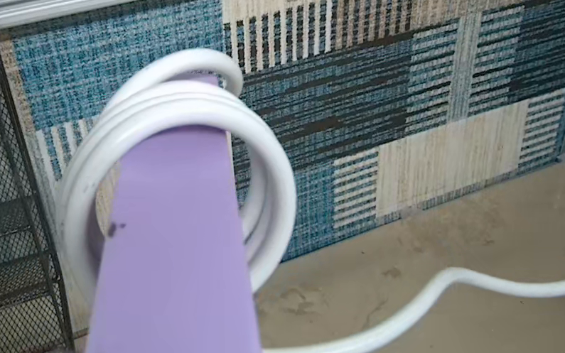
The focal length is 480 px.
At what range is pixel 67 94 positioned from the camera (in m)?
0.41

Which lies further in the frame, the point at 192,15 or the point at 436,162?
the point at 436,162

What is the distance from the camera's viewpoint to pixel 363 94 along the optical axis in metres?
0.62

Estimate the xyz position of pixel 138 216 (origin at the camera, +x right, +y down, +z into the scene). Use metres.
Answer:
(-0.034, 0.009, 0.109)

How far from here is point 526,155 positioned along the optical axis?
86.1 centimetres

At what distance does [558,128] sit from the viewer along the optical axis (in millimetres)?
868

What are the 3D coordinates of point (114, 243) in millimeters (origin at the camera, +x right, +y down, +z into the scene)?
(-38, 14, 102)

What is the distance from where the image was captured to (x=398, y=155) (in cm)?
71.0

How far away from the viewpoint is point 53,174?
0.44 meters

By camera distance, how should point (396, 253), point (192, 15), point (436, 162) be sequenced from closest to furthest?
1. point (192, 15)
2. point (396, 253)
3. point (436, 162)

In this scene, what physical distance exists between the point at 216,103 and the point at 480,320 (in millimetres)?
534

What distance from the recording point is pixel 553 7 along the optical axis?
2.378ft

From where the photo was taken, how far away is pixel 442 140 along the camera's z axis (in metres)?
0.74

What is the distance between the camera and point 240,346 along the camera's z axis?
0.09 m

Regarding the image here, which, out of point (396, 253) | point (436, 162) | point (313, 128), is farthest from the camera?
point (436, 162)

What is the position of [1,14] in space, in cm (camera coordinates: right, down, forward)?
(-21.6, -11.6, 32.1)

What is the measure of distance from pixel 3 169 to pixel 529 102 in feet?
2.40

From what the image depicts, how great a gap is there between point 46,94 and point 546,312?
568 millimetres

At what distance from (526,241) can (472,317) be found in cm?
15.6

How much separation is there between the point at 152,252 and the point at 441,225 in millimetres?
663

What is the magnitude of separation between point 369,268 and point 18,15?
49.6 centimetres

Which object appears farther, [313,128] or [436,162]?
[436,162]
